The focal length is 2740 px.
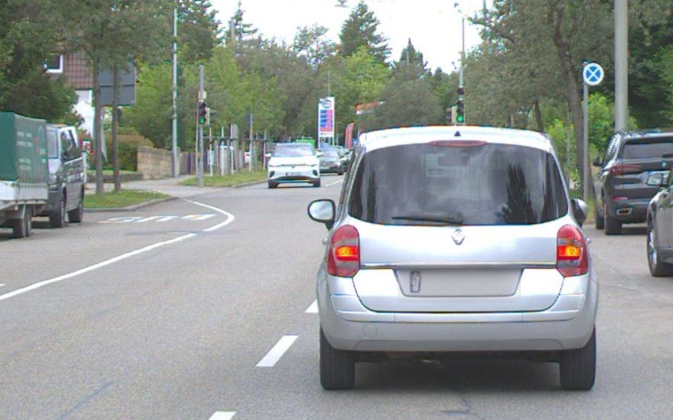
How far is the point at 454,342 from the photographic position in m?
15.3

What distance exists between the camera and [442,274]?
15329 mm

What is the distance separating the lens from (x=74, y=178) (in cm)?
5179

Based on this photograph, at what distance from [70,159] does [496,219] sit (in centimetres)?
3341

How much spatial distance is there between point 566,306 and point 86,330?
705 cm

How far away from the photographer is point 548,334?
1529cm

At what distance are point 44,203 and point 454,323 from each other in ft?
102

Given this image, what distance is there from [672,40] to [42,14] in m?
18.9

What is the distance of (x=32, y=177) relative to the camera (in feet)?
147

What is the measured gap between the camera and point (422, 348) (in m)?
15.4

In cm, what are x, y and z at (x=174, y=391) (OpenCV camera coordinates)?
(-96, 107, 1632)

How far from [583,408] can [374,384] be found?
1.52m

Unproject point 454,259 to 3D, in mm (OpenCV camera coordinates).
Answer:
(658, 275, 15346)

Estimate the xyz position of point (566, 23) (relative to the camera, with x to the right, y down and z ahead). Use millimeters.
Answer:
(5048, -4086, 60183)

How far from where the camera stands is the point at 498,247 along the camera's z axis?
604 inches

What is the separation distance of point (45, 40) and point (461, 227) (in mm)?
62108

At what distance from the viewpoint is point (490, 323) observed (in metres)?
15.3

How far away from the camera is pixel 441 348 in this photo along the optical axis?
604 inches
